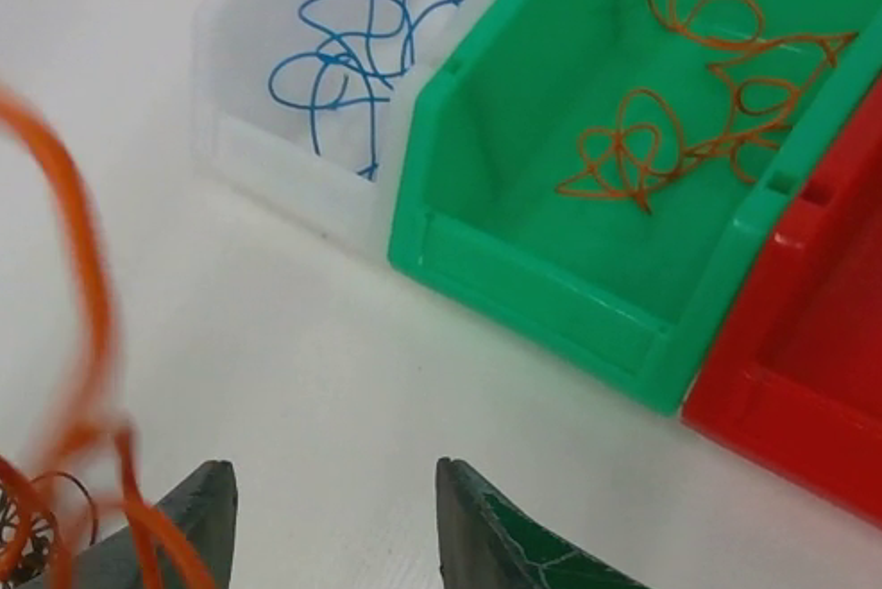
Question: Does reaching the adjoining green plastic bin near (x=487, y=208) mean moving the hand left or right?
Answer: Right.

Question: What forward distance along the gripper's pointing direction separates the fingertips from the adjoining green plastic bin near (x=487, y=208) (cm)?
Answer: Roughly 17.1cm.

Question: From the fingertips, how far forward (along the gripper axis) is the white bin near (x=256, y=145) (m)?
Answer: Roughly 0.209m.

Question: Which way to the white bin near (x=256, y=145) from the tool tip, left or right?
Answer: Left.

